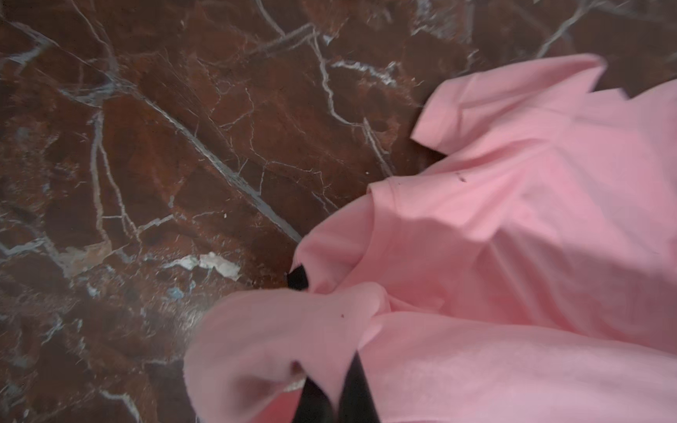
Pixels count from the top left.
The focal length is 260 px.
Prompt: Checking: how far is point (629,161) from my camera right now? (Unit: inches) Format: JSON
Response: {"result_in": 9.5}

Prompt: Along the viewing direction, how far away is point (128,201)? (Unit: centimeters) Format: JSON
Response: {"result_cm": 19.1}

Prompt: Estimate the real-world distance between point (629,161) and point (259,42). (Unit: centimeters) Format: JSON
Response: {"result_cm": 34.4}

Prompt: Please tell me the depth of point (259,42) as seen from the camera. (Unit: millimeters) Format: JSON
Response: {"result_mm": 199}

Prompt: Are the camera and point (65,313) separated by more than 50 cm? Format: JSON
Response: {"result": false}

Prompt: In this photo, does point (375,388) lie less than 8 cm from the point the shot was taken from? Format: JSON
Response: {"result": false}

